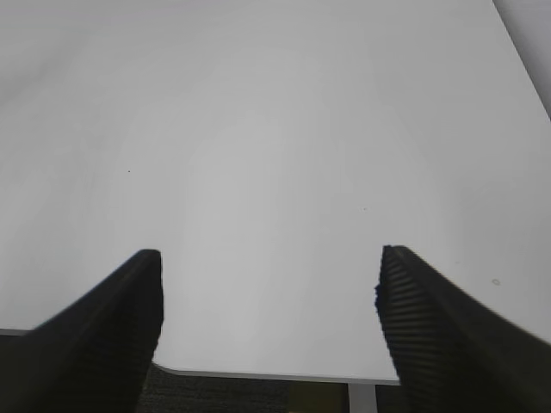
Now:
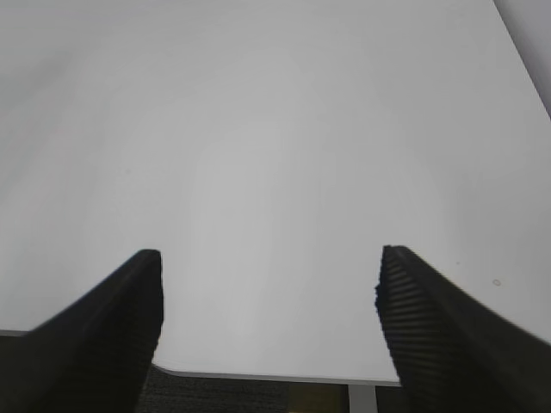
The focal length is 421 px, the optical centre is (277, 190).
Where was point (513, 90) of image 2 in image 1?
[512, 90]
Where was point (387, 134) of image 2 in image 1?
[387, 134]
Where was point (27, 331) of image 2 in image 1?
[27, 330]
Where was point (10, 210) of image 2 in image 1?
[11, 210]
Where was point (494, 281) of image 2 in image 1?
[493, 281]
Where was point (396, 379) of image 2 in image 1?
[396, 378]
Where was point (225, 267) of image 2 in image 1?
[226, 266]
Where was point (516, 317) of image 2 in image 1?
[515, 317]
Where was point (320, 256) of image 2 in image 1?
[320, 256]
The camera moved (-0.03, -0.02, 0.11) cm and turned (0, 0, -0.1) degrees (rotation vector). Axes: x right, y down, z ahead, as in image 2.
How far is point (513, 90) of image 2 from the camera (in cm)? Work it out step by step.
In image 1: (512, 90)
Lens distortion: small
Corrected for the turn = (512, 90) rotated by (0, 0, 0.1) degrees = (512, 90)
Shift in x = 512 - 513 = -1 px, too small to triangulate
Estimated depth ~ 51.9 cm
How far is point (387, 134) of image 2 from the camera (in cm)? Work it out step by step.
In image 1: (387, 134)
Lens distortion: small
Corrected for the turn = (387, 134) rotated by (0, 0, 0.1) degrees = (387, 134)
Shift in x = 387 - 387 = 0 px, too small to triangulate
Estimated depth ~ 47.1 cm
